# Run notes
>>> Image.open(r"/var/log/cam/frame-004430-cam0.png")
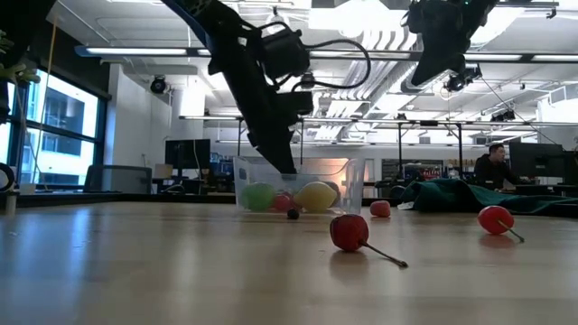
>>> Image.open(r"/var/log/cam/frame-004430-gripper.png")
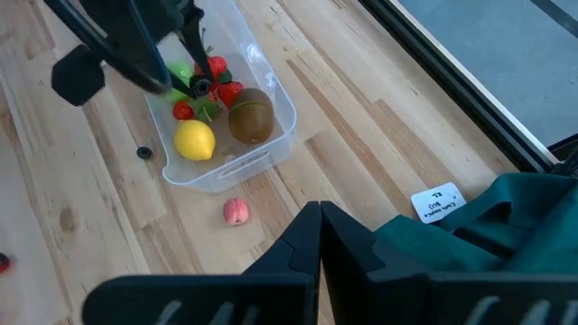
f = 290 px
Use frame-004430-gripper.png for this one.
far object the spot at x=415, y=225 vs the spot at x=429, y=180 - The spot at x=429, y=180
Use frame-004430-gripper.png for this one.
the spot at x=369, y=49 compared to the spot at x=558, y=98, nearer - The spot at x=369, y=49
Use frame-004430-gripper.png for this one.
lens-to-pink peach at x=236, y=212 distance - 332 mm
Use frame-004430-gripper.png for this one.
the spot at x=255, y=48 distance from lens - 420 mm
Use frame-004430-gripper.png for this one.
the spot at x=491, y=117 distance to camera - 357 mm
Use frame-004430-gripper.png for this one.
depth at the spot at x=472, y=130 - 375 mm
